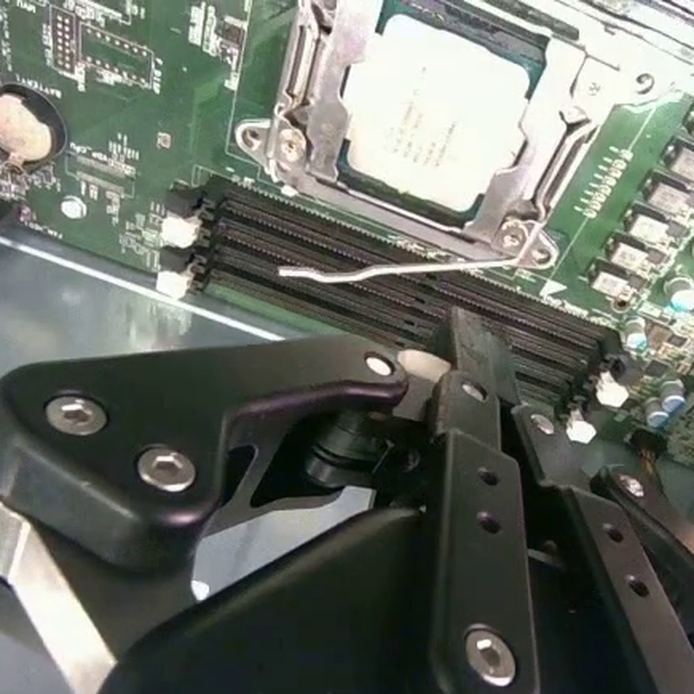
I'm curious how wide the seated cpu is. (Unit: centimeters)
4.4 cm

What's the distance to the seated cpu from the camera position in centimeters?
16.7 cm

